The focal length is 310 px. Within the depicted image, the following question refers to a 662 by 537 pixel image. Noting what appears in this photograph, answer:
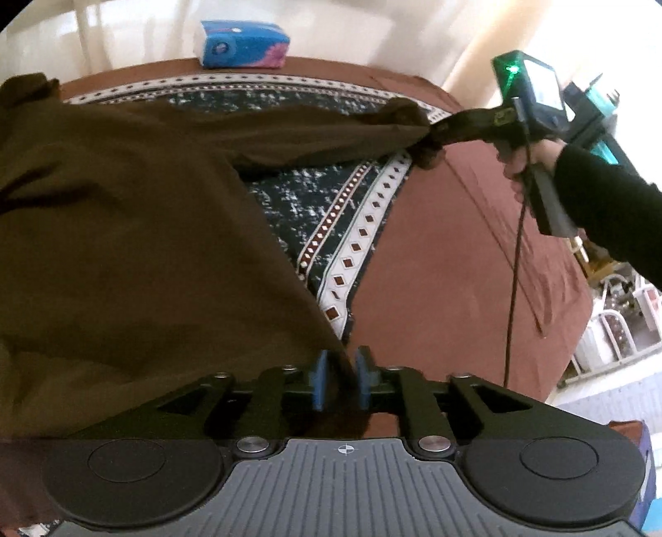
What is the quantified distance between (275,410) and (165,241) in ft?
0.686

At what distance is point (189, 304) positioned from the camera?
21.4 cm

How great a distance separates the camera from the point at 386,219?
36.3cm

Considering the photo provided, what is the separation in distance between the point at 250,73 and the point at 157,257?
372 millimetres

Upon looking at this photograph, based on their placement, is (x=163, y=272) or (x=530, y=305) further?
(x=530, y=305)

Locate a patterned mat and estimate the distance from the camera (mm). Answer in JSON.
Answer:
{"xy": [314, 206], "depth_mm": 324}

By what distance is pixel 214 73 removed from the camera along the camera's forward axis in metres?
0.375

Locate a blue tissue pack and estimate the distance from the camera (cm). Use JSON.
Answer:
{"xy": [242, 43], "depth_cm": 35.9}

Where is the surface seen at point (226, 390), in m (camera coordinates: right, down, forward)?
(-0.035, 0.032, 0.084)

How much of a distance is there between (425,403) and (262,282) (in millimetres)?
188

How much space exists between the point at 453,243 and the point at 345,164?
177 millimetres

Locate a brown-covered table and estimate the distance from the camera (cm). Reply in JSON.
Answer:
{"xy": [447, 256], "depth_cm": 38.1}

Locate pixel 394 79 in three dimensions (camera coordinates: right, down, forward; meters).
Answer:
(0.126, -0.497, 0.640)

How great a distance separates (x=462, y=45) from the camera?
577 mm

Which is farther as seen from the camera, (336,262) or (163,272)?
(336,262)

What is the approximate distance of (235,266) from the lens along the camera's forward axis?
0.785ft

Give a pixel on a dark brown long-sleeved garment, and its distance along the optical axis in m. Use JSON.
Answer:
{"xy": [123, 231], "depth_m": 0.209}

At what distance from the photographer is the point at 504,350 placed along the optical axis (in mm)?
354

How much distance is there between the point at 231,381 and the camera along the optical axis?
0.090 meters

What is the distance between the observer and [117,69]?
301 mm

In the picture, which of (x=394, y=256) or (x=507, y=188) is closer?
(x=394, y=256)
